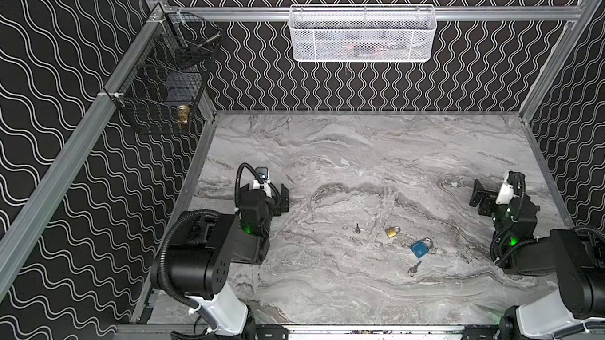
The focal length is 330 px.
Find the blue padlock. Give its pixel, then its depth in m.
(421, 248), 0.899 m
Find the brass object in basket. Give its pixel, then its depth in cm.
(182, 109), 82.6 cm
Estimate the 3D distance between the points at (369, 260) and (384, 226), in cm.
10.6
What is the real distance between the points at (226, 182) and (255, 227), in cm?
34.9
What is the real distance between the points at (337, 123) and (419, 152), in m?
0.307
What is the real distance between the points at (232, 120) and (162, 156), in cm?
29.5
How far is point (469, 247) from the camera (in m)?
0.906
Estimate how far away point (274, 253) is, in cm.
89.7
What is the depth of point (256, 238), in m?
0.705
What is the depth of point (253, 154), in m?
1.106
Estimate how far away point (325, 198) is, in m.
1.003
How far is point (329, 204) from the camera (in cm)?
98.7
